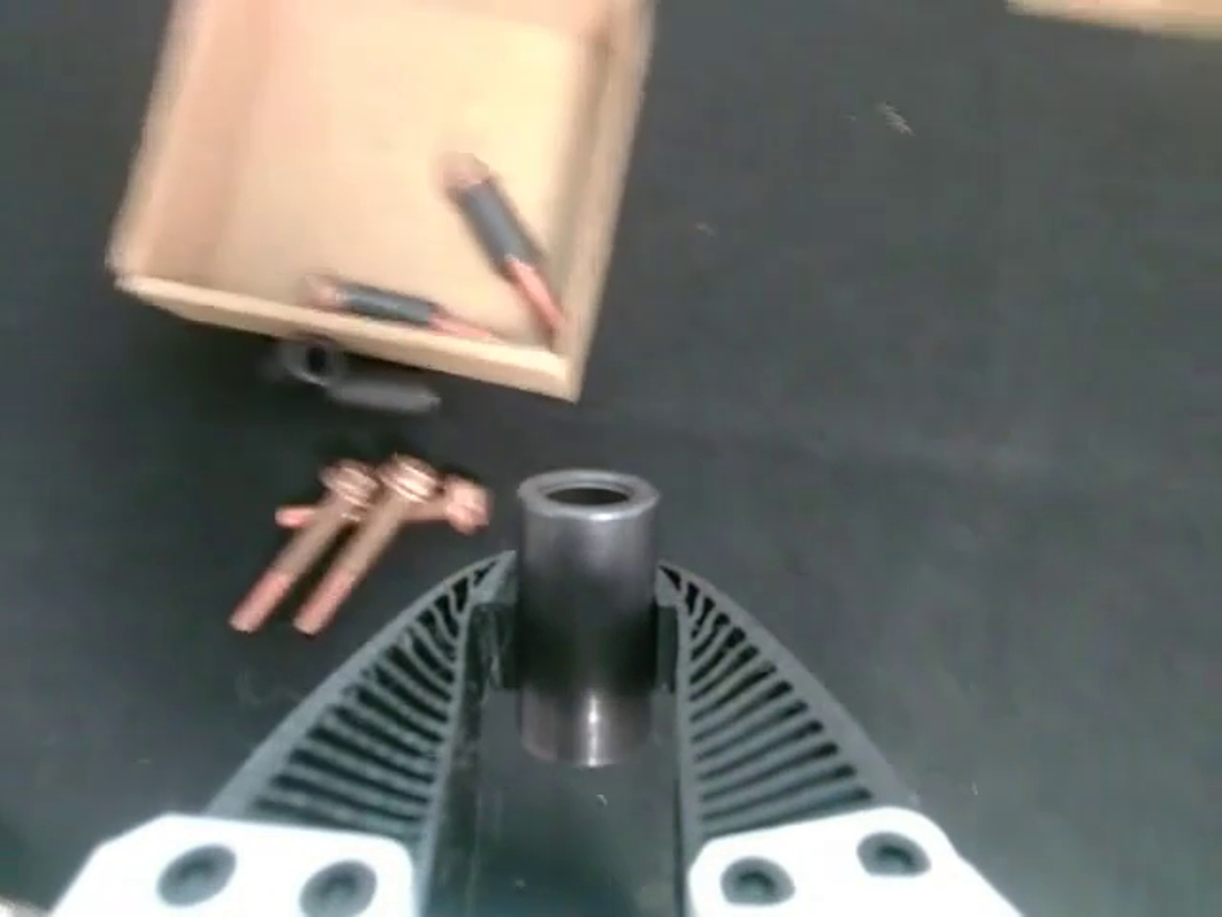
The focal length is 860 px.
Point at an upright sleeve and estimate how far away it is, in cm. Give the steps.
Pixel: (587, 526)
Opposite edges: (585, 765), (589, 471)
Apparent span = sqrt((589 - 585)^2 + (765 - 471)^2) = 294 px
Real span: about 4.2 cm
Depth = focal length * real span / apparent span = 860 * 4.2 / 294 = 12.3 cm
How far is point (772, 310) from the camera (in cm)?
33.3
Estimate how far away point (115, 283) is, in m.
0.345
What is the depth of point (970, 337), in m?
0.328
